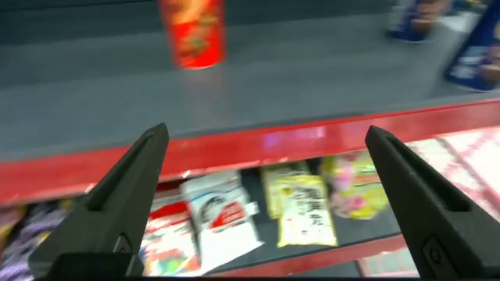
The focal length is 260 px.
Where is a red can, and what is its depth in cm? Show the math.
Pixel: (194, 33)
Opposite edges: (168, 34), (223, 34)
Apparent size = 223 - 168 = 55 px
Actual size ≈ 7.5 cm
Depth = focal length * actual size / apparent size = 260 * 7.5 / 55 = 35.5 cm
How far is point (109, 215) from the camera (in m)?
0.075
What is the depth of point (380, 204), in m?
0.618
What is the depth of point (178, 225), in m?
0.592
